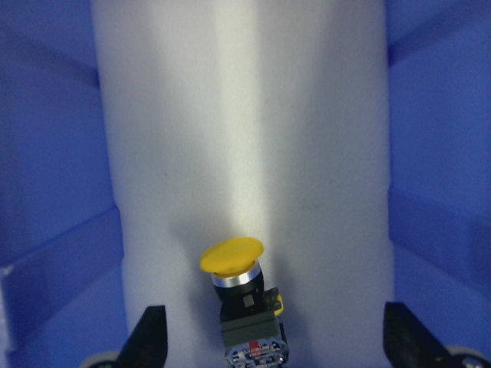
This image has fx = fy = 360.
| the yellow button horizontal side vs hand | Left |
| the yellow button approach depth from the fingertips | 0.044m |
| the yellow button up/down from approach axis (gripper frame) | Up: 0.009m |
